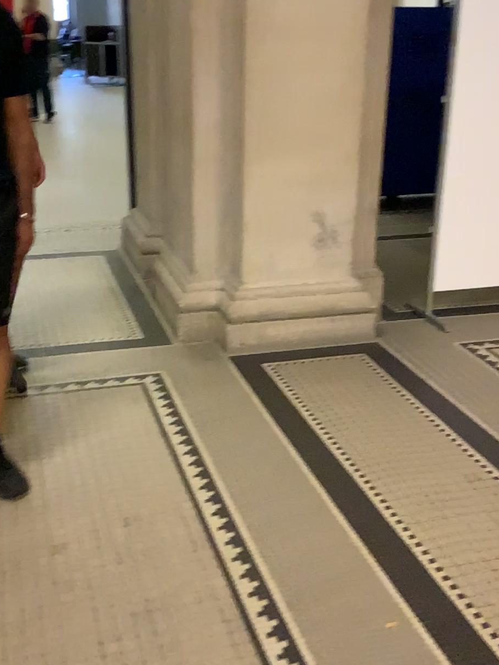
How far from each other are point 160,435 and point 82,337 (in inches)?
41.2

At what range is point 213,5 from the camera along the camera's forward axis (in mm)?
3599

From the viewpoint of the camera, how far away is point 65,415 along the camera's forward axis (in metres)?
3.23

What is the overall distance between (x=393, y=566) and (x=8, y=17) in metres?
1.92

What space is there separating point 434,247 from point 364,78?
92cm

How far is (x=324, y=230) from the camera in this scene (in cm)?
397

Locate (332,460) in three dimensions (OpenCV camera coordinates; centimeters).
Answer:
(28, 43, 292)

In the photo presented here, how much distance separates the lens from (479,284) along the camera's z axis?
4358mm

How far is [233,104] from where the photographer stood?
376cm

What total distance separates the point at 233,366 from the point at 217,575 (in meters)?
1.45

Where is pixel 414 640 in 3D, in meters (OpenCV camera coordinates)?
(0.39, 0.74, 2.09)

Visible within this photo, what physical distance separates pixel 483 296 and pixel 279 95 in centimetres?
167

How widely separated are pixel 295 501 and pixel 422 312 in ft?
6.37

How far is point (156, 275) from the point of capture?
4.18 meters

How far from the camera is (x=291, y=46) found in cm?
358

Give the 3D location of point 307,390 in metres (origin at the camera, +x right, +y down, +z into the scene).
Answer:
(0.23, 0.23, 3.45)

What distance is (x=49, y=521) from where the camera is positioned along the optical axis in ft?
8.37

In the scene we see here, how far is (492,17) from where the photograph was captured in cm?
394
